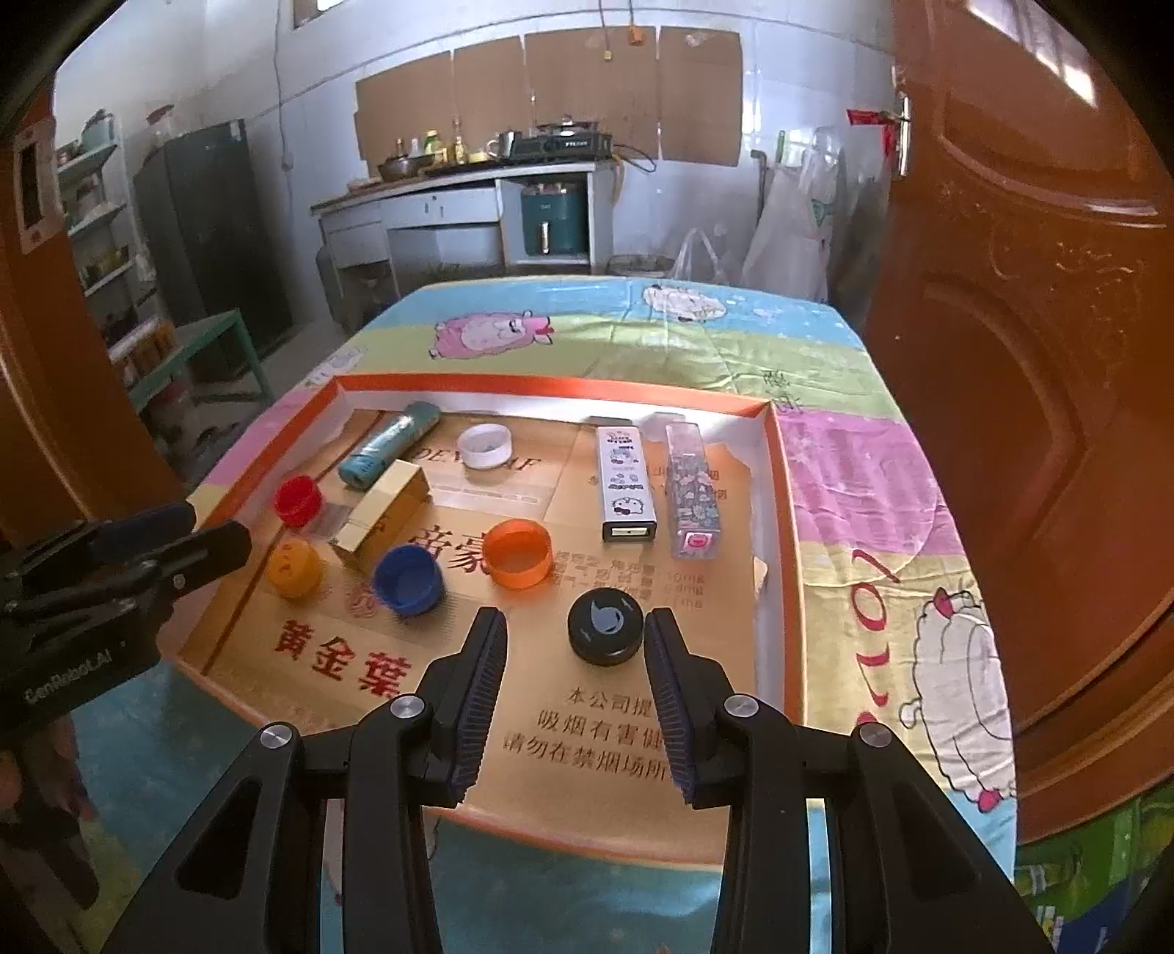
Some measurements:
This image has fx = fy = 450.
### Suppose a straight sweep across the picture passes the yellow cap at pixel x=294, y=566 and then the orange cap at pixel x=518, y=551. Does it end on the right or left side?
Right

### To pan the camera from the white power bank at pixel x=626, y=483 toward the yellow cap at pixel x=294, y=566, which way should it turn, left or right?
Left

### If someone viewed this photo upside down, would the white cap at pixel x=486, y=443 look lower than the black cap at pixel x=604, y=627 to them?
Yes

